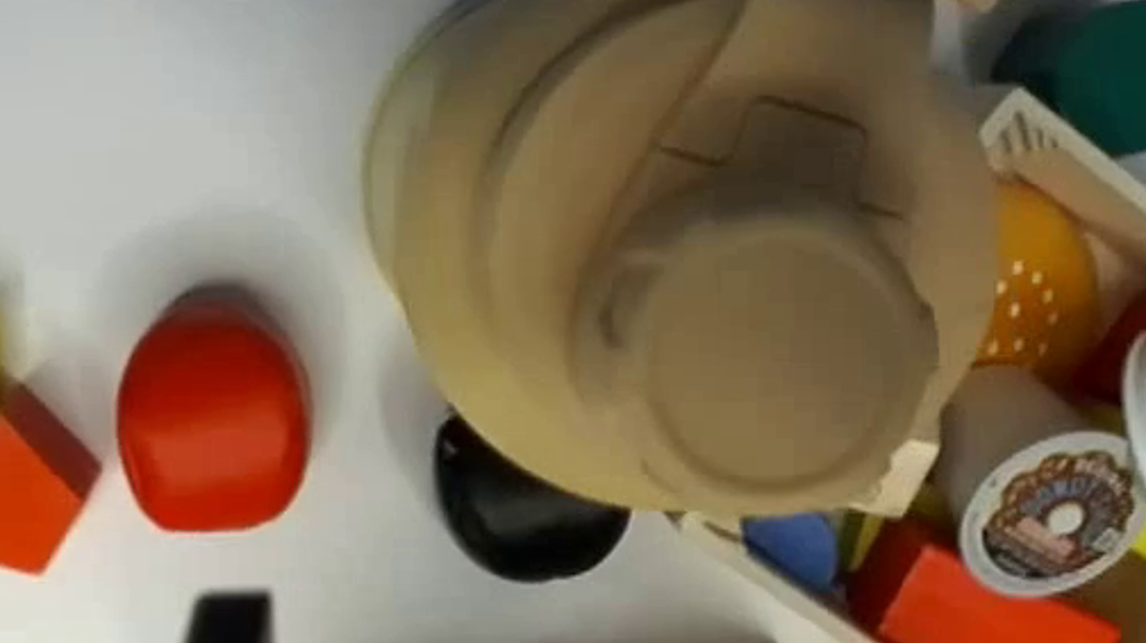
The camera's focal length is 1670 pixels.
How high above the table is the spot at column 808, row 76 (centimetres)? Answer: 23.8 cm
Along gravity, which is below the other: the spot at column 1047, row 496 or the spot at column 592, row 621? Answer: the spot at column 592, row 621
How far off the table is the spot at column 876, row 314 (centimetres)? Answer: 25.8 cm
